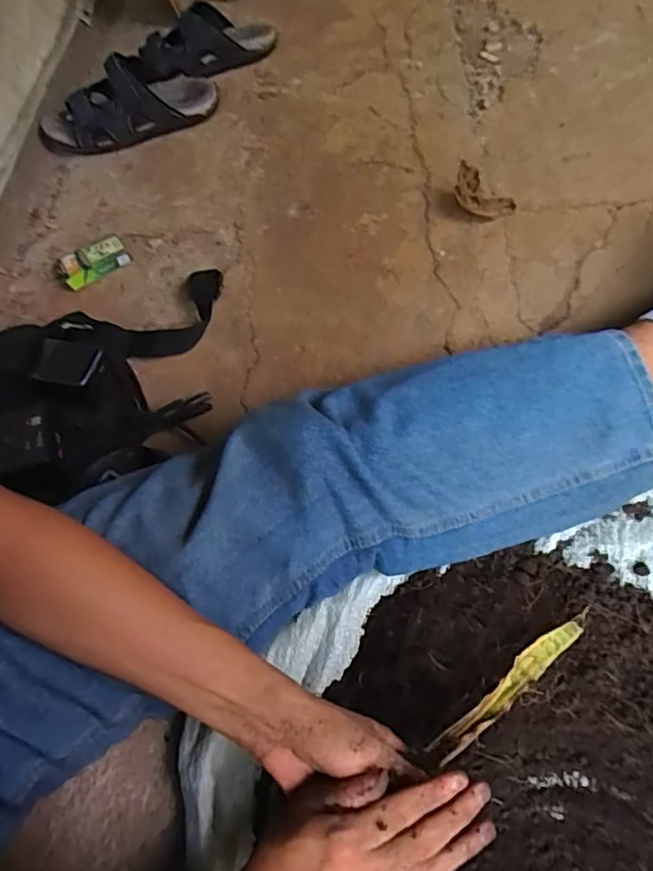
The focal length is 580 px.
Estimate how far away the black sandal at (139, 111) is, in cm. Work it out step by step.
Endpoints: (40, 137), (212, 80)
Physical span ~ 27.9 cm
Span in the image = sqrt((212 - 40)**2 + (137 - 80)**2) = 181 px
Distance from the camera = focal length * physical span / span in the image = 580 * 27.9 / 181 = 89.4 cm
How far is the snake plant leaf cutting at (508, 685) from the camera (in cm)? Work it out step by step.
Endpoints: (587, 607), (435, 761)
Physical span ~ 15.7 cm
Span in the image = sqrt((587 - 435)**2 + (761 - 607)**2) = 216 px
Distance from the camera = focal length * physical span / span in the image = 580 * 15.7 / 216 = 42.2 cm
